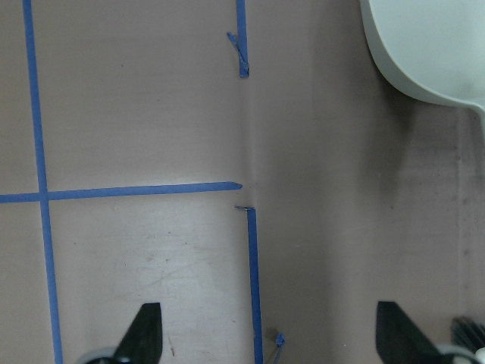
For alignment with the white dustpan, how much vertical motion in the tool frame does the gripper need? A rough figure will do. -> up: 186 millimeters
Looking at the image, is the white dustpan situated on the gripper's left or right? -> right
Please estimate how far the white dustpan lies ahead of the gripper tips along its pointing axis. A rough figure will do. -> about 256 millimeters
